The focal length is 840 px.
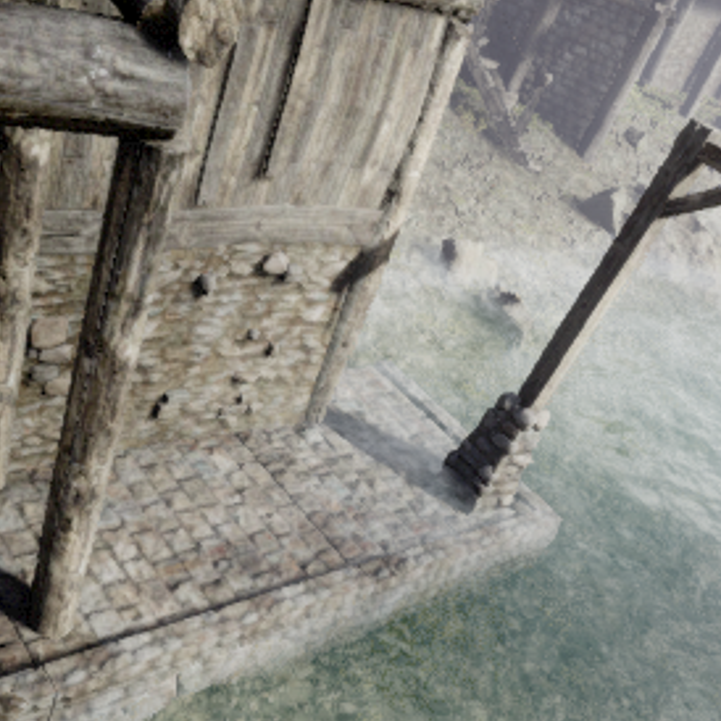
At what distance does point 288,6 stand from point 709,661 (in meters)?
10.2

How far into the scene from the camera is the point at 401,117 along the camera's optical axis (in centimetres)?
980

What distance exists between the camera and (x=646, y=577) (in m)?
13.4

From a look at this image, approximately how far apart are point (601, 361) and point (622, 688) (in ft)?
27.5

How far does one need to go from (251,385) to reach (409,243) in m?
8.33

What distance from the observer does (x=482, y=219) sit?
20.4 metres

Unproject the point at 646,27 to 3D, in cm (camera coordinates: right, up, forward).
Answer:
(658, 758, 2329)

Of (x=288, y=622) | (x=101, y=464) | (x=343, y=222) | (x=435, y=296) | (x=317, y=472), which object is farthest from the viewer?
(x=435, y=296)

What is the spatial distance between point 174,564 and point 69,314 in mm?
2774

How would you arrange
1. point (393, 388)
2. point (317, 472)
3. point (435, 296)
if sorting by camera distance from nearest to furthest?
point (317, 472) → point (393, 388) → point (435, 296)

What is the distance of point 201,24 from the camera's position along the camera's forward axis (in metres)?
4.97

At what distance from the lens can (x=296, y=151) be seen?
9072mm

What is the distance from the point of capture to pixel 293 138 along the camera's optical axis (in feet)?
28.9

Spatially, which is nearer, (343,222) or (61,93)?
(61,93)

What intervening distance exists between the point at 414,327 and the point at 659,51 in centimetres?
1969

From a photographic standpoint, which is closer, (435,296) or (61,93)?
(61,93)

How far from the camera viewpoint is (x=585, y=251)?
2159cm

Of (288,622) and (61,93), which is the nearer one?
(61,93)

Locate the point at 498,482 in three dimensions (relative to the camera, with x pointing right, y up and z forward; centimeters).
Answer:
(183, -173, 1167)

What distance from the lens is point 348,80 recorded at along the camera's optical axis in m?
8.99

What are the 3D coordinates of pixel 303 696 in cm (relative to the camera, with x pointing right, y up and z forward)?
(-63, -381, 902)

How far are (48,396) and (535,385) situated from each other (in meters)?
6.07

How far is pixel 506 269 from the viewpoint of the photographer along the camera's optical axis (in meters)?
19.3
